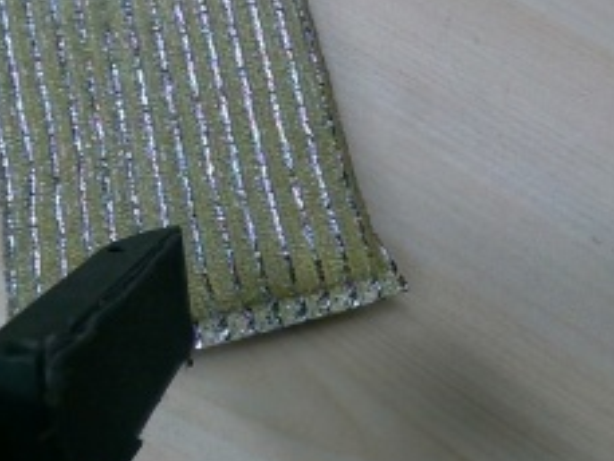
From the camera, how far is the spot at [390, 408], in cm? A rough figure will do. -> 15
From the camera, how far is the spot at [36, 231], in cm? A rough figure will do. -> 16
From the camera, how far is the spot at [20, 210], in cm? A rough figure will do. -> 17
